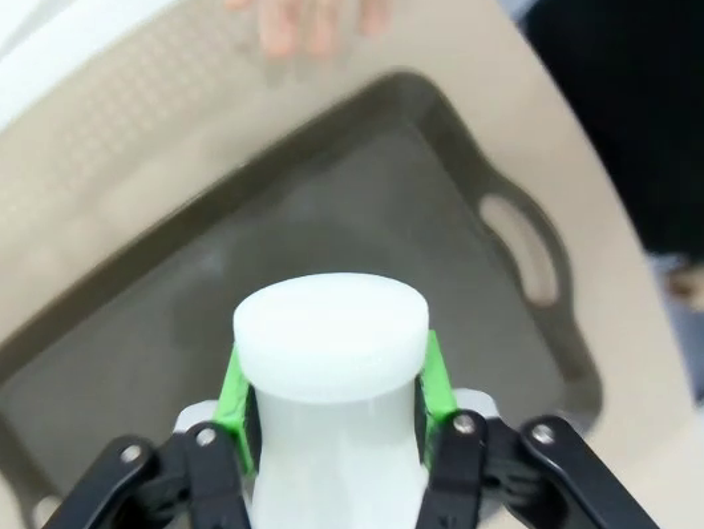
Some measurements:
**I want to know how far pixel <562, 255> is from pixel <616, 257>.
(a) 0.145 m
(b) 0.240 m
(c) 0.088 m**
(c)

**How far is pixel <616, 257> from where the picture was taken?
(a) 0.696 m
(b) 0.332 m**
(b)

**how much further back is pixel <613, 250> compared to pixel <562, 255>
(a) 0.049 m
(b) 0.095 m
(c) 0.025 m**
(a)

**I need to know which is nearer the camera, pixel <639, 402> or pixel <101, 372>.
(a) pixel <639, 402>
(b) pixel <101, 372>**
(b)

